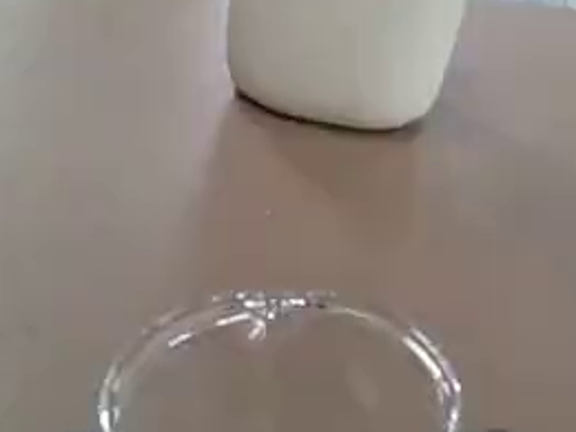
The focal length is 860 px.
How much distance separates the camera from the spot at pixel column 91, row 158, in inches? Its depth is about 15.7 inches.
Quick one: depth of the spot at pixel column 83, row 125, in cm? Its depth is about 42.6 centimetres.
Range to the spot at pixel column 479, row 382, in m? The depth is 0.297 metres.
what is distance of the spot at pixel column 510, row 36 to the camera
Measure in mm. Its depth is about 677 millimetres.
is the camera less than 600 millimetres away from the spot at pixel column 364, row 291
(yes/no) yes
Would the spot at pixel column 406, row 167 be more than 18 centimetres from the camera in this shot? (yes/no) yes
